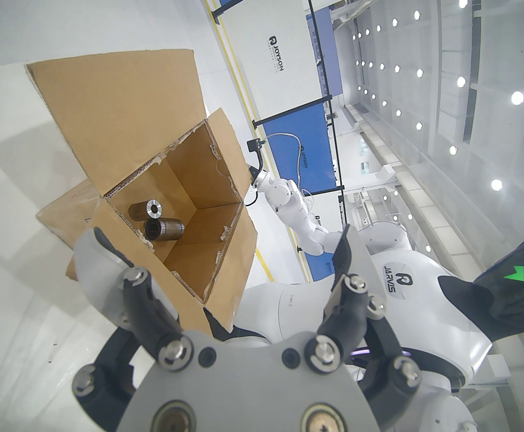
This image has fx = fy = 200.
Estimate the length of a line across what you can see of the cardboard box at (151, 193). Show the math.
Real span ≈ 41.6 cm
Endpoints: (56, 200), (248, 187)
Apparent span = √((248 − 56)² + (200 − 187)²) = 192 px
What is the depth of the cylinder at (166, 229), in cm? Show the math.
Real span ≈ 8.3 cm
Endpoints: (144, 229), (184, 229)
Apparent span = 184 − 144 = 40 px
Distance from the camera = focal length × real span ÷ apparent span = 200 × 8.3 ÷ 40 = 41.5 cm
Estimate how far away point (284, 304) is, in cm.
59.8
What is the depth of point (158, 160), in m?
0.28
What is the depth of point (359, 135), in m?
6.41
